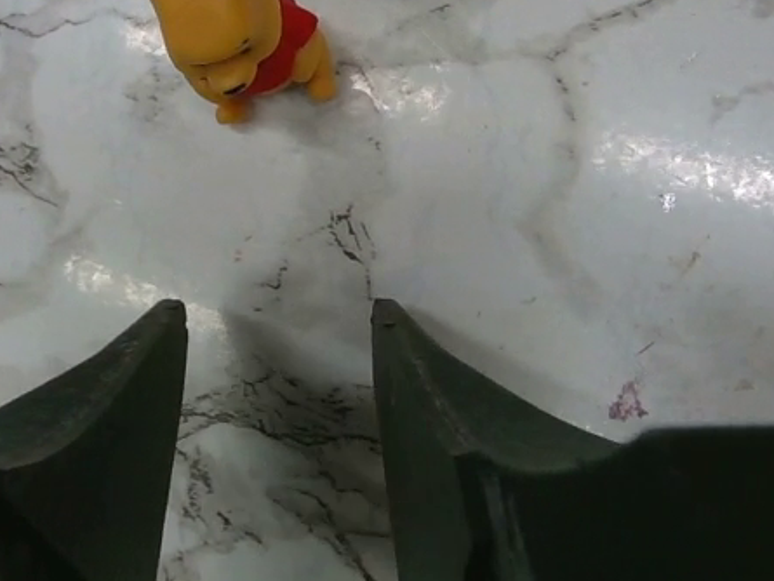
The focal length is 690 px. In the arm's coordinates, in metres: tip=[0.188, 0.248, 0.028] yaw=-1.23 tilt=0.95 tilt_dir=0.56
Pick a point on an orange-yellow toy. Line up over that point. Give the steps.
Orange-yellow toy: pixel (240, 40)
Where the gripper would land: (295, 313)
Gap right in the image ~ 0.004 m
Gap up in the image ~ 0.051 m
Image right, in the arm's axes = (cos(yaw), sin(yaw)) = (cos(-1.23), sin(-1.23)) = (0.334, -0.942)
Image up, in the arm's axes = (-sin(yaw), cos(yaw)) = (0.942, 0.334)
Move = gap right * image right + gap up * image up = 0.004 * (0.334, -0.942) + 0.051 * (0.942, 0.334) = (0.049, 0.013) m
Goal = tip + move = (0.188, 0.248) + (0.049, 0.013) = (0.237, 0.261) m
Length of the move = sqrt(0.049**2 + 0.013**2) = 0.051 m
Lined up already (within 0.02 m)? 0.051 >= 0.02, so no
